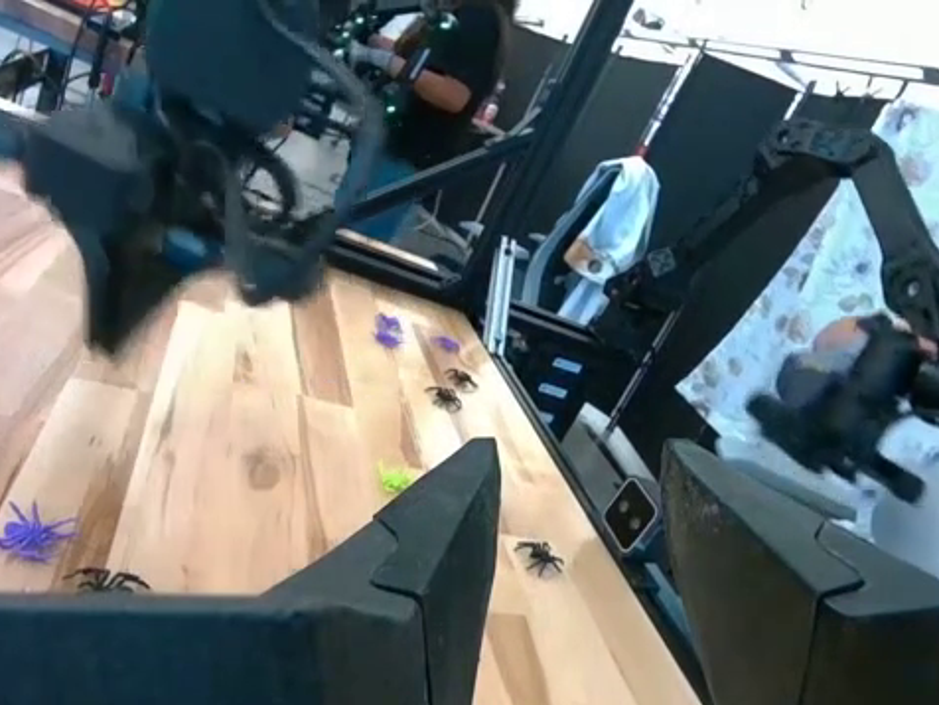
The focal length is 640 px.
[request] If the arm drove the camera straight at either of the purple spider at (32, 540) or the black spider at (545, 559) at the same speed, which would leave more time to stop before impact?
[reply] the black spider
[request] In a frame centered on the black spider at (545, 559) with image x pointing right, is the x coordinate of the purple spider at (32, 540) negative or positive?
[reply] negative
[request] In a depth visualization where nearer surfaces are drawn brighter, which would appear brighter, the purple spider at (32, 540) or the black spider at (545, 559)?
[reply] the purple spider
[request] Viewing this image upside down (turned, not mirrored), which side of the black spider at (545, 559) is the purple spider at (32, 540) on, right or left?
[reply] right
